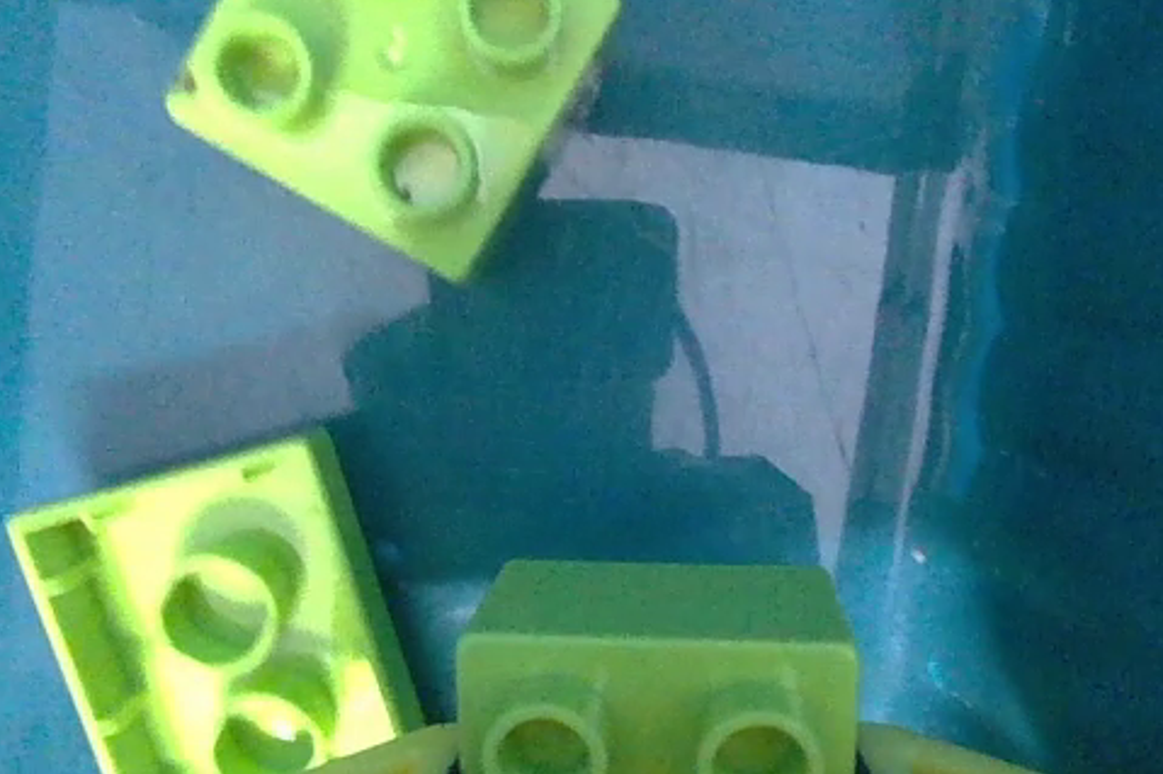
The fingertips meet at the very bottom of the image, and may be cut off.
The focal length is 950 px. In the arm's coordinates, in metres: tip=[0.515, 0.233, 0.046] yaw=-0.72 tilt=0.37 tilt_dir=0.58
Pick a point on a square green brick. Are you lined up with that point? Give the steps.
Square green brick: pixel (654, 738)
Spot straight below the gripper: (658, 772)
Error right in the picture ≈ -0.002 m
Error up in the picture ≈ 0.010 m
Picture right, in the arm's axes = (cos(yaw), sin(yaw)) = (cos(-0.72), sin(-0.72)) = (0.752, -0.659)
Picture up, in the arm's axes = (-sin(yaw), cos(yaw)) = (0.659, 0.752)
Move = error right * picture right + error up * picture up = -0.002 * (0.752, -0.659) + 0.010 * (0.659, 0.752) = (0.005, 0.009) m
Goal = tip + move = (0.515, 0.233) + (0.005, 0.009) = (0.520, 0.242) m
Length of the move = sqrt(0.005^2 + 0.009^2) = 0.010 m
Lined up (within 0.02 m)? 0.010 < 0.02, so yes
